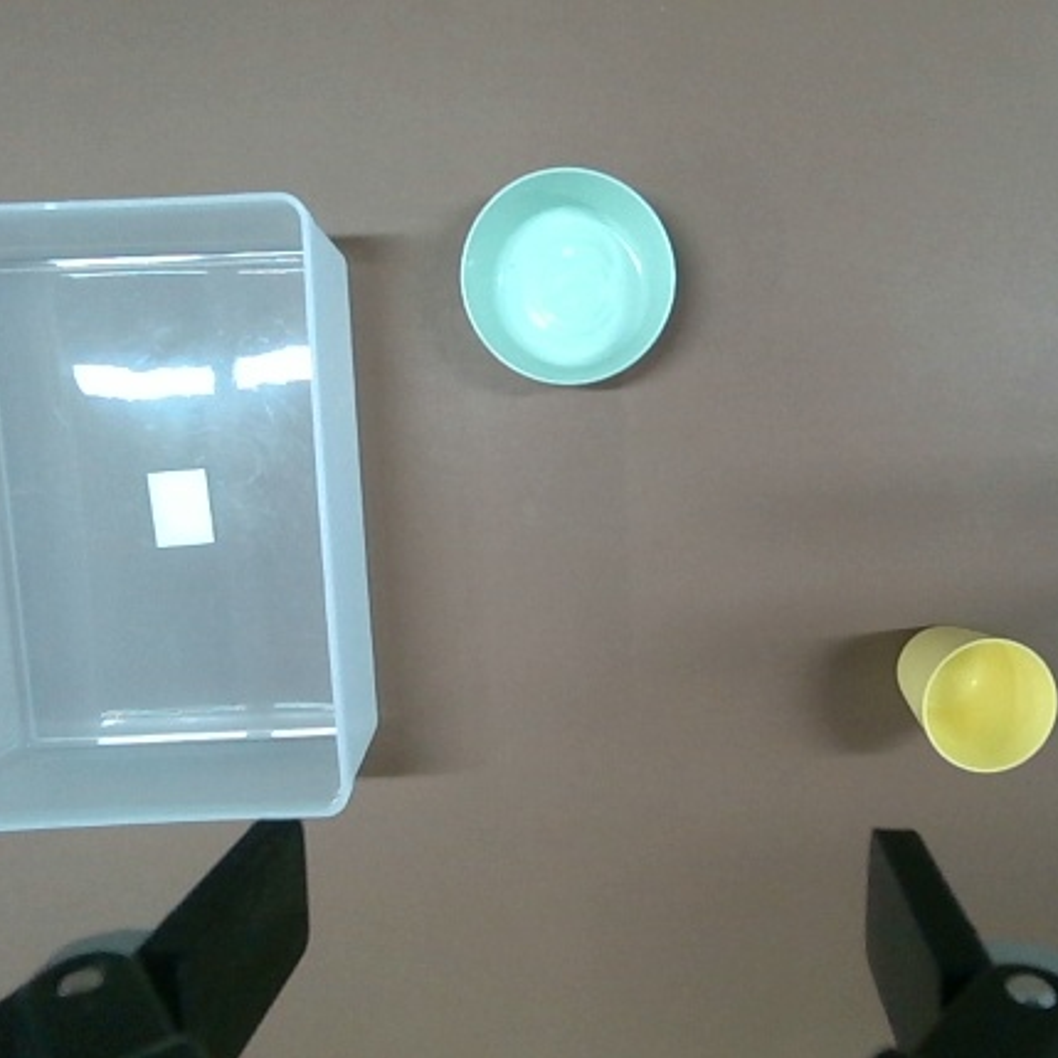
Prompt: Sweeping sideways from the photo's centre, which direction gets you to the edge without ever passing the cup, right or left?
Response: Left.

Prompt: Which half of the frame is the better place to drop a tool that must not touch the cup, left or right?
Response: Left.

